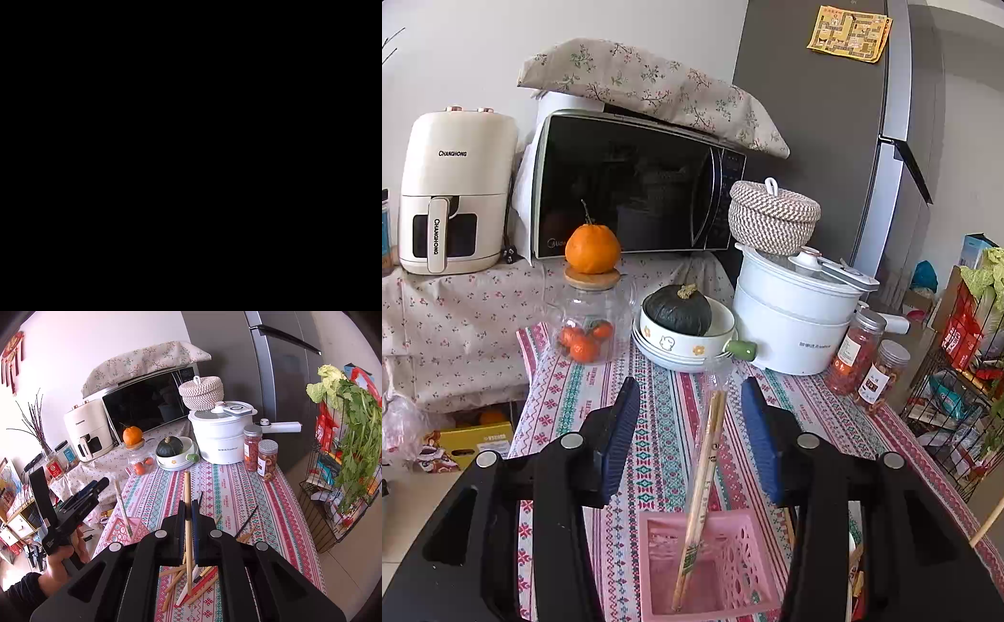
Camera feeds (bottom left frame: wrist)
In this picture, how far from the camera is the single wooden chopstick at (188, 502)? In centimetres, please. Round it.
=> 12 centimetres
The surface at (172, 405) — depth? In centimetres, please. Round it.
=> 66 centimetres
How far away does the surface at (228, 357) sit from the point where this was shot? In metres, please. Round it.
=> 0.56 metres
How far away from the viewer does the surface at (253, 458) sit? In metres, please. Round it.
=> 0.43 metres
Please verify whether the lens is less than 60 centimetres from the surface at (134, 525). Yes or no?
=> Yes
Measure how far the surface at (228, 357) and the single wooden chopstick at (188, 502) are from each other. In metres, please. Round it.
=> 0.75 metres
